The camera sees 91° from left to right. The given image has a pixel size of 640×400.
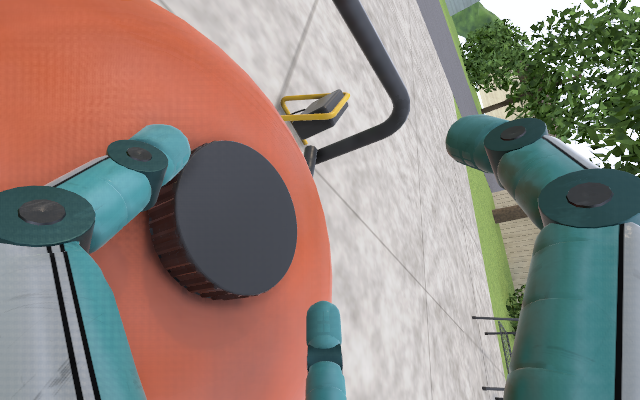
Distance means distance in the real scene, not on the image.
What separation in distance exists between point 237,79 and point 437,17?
34.956 feet

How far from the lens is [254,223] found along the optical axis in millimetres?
171

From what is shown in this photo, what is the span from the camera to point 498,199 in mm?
9156

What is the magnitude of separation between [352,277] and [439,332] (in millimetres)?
1152

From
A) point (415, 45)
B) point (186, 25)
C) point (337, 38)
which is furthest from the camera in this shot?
point (415, 45)

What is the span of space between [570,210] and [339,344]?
0.125m

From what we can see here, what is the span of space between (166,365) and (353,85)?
6.391ft

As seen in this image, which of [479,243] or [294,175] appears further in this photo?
[479,243]

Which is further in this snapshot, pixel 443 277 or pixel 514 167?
pixel 443 277

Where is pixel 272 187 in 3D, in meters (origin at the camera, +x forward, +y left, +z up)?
(0.192, 0.029, 0.008)

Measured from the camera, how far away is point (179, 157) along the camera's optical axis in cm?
11.3

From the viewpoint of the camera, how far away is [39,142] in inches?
4.84

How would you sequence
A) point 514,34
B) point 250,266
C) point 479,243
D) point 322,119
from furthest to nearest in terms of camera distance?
point 514,34
point 479,243
point 322,119
point 250,266

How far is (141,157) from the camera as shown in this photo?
0.096 metres

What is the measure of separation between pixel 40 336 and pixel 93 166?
49 millimetres

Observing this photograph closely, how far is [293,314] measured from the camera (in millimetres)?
217

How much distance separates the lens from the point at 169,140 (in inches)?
4.33

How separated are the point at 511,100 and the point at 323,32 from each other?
20951 millimetres

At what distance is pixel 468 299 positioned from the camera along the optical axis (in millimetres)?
3075

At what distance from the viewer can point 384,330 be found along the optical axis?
56.80 inches

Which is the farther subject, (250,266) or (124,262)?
(250,266)

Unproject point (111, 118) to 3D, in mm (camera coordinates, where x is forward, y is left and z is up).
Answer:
(147, 98, 38)

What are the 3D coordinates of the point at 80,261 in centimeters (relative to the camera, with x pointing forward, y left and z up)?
(6.2, 4.7, -1.2)
